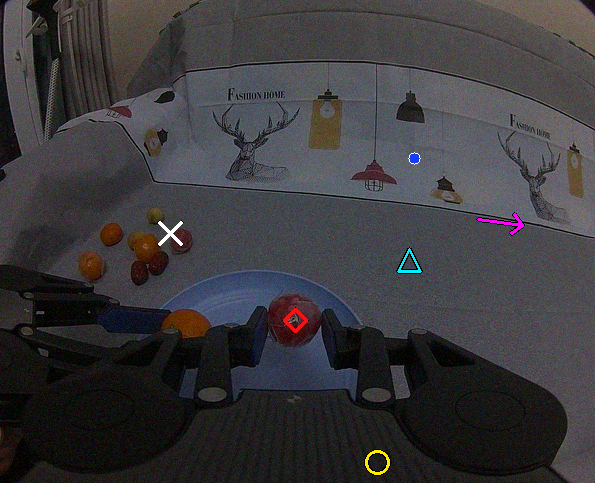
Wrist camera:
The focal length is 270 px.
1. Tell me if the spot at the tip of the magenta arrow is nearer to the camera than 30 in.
Yes.
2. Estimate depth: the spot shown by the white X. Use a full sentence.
In this image, the depth of the spot shown by the white X is roughly 15 in.
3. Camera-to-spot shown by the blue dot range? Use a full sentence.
The spot shown by the blue dot lies at roughly 19 in from the camera.
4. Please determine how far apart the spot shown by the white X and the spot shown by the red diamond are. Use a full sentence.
A straight line from the spot shown by the white X to the spot shown by the red diamond would be 12 in long.
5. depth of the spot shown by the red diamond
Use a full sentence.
The camera depth at the spot shown by the red diamond is 5 in.
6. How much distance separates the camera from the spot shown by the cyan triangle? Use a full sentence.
In camera coordinates, the spot shown by the cyan triangle has a depth of 13 in.
